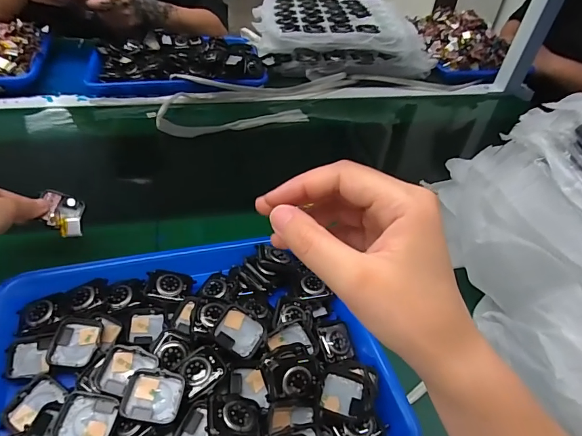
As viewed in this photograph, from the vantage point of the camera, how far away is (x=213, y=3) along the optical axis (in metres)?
0.992

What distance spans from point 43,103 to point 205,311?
21.62 inches

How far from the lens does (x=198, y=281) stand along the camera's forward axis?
399mm

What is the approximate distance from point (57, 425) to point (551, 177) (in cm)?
42.3

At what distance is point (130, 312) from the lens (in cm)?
36.4

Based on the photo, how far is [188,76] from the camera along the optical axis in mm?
710

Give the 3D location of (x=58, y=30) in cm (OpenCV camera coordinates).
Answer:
(-54.0, -43.7, 92.8)

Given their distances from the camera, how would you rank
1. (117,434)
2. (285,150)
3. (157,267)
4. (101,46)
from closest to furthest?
(117,434)
(157,267)
(101,46)
(285,150)

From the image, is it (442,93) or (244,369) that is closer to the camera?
(244,369)

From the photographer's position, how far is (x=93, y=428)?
11.54 inches

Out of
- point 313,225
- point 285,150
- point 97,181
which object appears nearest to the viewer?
point 313,225

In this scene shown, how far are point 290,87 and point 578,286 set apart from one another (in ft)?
1.907

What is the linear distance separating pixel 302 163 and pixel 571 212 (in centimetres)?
168.9

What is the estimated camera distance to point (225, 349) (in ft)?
1.099

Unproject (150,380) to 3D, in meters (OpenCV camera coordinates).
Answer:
(-0.107, 0.124, 0.304)

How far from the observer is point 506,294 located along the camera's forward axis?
392 millimetres

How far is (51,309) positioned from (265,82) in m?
0.546

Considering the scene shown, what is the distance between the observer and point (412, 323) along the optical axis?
0.180m

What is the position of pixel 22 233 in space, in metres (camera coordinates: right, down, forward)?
(-0.397, 0.023, 0.592)

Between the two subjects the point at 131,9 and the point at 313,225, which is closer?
the point at 313,225

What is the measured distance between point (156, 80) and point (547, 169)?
609mm

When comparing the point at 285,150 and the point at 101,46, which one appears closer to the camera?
the point at 101,46

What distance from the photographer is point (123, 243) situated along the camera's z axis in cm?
66.2
